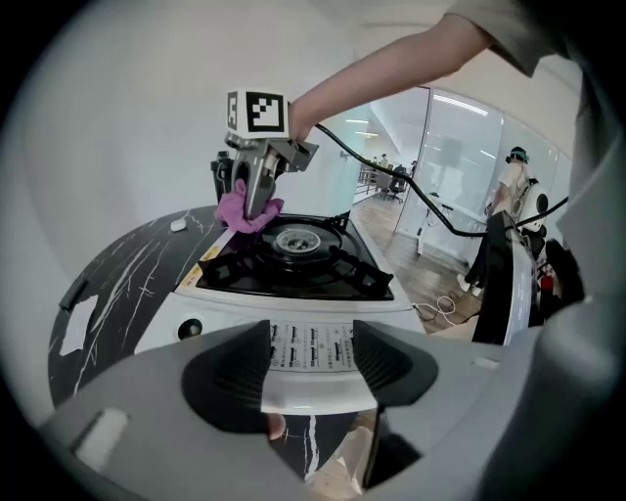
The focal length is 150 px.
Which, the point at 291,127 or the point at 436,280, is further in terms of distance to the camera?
the point at 436,280

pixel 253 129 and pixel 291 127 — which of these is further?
pixel 291 127

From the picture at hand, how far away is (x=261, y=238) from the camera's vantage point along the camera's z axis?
0.704 ft

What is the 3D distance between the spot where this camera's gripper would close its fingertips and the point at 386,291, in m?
0.087

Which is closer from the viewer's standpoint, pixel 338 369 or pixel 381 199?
pixel 338 369

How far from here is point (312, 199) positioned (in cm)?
171.4

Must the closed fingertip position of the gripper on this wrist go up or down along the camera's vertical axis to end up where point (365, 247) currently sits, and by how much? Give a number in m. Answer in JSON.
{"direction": "up", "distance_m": 0.060}

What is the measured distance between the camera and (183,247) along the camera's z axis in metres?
0.305

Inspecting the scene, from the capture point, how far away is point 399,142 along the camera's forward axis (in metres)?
2.520

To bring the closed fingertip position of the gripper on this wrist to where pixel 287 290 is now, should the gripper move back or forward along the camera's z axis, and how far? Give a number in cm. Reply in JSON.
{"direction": "forward", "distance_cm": 3.3}

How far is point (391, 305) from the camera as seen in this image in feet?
0.445

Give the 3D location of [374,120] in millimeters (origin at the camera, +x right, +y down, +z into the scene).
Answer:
(1244, -2637, 2283)

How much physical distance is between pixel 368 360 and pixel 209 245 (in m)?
0.390

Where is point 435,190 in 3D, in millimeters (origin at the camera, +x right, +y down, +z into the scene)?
(2062, -1017, 1948)

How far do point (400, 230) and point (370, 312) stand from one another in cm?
284.5

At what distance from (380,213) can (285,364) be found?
139.60 inches

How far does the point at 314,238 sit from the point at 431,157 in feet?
9.617

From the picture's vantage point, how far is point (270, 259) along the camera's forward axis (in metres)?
0.170

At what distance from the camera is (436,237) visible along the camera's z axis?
6.727 feet

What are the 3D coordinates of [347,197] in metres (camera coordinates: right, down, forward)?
(0.607, -0.931, 2.429)

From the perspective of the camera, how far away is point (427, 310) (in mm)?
1138

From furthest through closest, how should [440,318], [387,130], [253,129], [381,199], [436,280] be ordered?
[381,199] > [387,130] > [436,280] > [440,318] > [253,129]

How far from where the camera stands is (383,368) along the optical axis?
67mm

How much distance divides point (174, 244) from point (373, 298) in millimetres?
466

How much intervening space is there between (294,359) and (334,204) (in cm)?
226.9

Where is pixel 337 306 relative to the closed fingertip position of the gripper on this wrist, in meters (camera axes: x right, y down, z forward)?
(0.016, -0.001, 0.021)

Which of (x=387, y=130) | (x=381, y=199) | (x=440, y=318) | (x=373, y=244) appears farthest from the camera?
(x=381, y=199)
